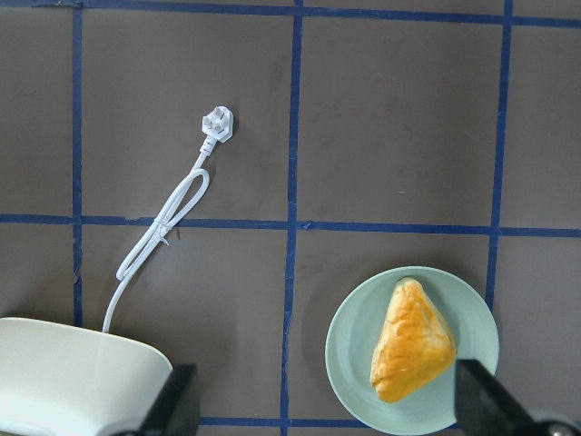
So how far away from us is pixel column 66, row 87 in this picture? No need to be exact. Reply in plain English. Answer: It's roughly 47 centimeters from the lens.
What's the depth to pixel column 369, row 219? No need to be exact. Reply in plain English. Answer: Roughly 49 centimeters.
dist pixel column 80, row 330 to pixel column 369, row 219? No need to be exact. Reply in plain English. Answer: Around 35 centimeters, point to point.
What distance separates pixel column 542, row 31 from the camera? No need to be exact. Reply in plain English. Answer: Somewhere near 47 centimeters.
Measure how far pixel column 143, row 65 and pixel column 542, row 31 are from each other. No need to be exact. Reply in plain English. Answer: ~45 centimeters
